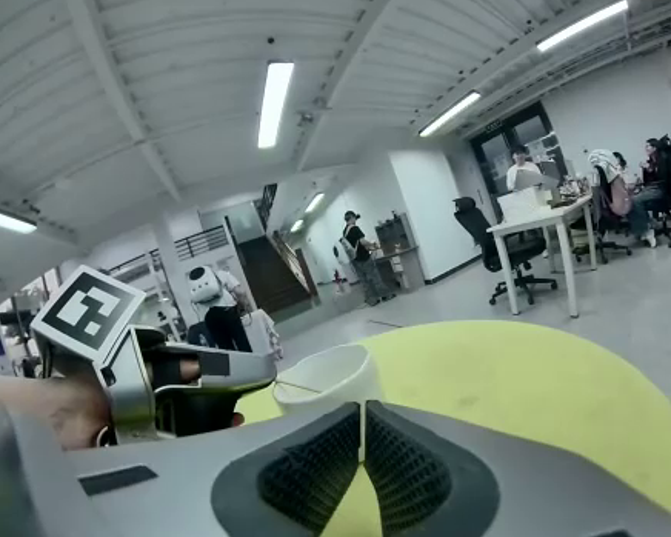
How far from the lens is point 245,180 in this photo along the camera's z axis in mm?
3903

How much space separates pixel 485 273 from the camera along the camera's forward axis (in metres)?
3.146

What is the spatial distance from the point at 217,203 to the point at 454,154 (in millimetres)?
5040

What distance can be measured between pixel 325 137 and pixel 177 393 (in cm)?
431.9

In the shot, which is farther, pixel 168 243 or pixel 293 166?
pixel 293 166

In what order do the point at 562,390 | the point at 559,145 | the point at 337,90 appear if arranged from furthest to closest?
the point at 559,145 > the point at 337,90 > the point at 562,390

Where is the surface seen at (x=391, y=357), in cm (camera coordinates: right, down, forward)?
(10.4, 16.8, 40.8)

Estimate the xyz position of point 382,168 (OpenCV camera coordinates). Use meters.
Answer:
(0.834, -1.859, 4.090)

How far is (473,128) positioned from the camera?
4.189 metres

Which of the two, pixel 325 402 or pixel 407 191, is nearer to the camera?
pixel 325 402

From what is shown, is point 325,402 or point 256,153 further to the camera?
point 256,153

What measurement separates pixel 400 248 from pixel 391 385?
4.006m

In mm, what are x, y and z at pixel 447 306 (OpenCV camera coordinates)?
(1338, 456, 2576)

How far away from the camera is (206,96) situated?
2.074 meters

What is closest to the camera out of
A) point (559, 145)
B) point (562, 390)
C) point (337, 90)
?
point (562, 390)

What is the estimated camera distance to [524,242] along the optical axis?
1866 millimetres

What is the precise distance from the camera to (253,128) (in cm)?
294.4

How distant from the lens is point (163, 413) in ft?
0.485

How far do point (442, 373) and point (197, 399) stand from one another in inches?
12.03

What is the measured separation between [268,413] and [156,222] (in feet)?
14.226

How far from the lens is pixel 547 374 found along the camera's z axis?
0.622 feet

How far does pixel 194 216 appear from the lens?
14.997 feet

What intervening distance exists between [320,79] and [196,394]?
3.253m
